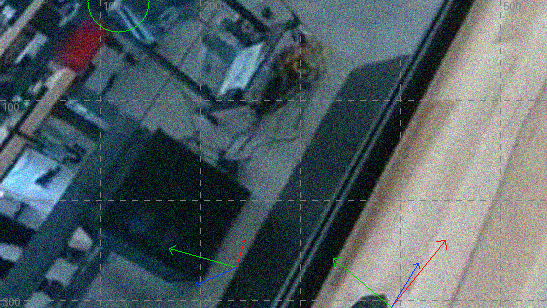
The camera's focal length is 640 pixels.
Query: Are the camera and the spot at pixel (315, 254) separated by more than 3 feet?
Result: No.
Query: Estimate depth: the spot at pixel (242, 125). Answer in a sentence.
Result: From the viewpoint of this photo, the spot at pixel (242, 125) is 11.3 feet away.
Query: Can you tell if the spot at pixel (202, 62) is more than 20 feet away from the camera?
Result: No.
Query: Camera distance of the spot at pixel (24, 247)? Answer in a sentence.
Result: The spot at pixel (24, 247) appears at a camera distance of 9.3 feet.
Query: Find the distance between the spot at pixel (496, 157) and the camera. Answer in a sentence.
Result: The camera is separated from the spot at pixel (496, 157) by 1.3 feet.
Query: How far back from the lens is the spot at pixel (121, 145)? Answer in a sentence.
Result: Relative to the camera, the spot at pixel (121, 145) sits at a depth of 9.5 feet.
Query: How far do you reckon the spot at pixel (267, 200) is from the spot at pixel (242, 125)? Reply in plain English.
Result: Straight-line distance, the spot at pixel (267, 200) to the spot at pixel (242, 125): 2.6 feet.
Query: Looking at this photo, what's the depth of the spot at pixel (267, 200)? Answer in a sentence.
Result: The camera depth at the spot at pixel (267, 200) is 9.0 feet.
